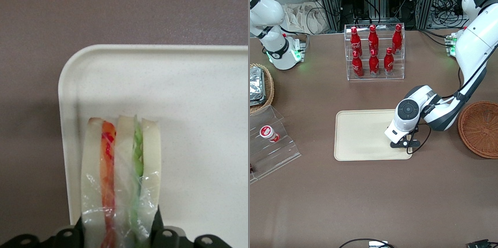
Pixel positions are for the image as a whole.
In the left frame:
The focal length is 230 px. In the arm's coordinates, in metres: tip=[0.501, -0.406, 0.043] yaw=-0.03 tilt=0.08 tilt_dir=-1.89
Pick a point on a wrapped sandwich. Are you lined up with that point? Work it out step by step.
Wrapped sandwich: pixel (120, 180)
Where the gripper would land: (123, 215)
Gap right in the picture ≈ 0.001 m
Gap up in the picture ≈ 0.038 m
Picture right, in the arm's axes = (cos(yaw), sin(yaw)) = (cos(-0.03), sin(-0.03)) = (1.000, -0.030)
Picture up, in the arm's axes = (-sin(yaw), cos(yaw)) = (0.030, 1.000)
Move = gap right · picture right + gap up · picture up = 0.001 · (1.000, -0.030) + 0.038 · (0.030, 1.000) = (0.002, 0.038) m
Target = tip + move = (0.501, -0.406) + (0.002, 0.038) = (0.503, -0.368) m
Distance to move = √(0.002² + 0.038²) = 0.038 m
Lined up (within 0.02 m)? 0.038 ≥ 0.02, so no
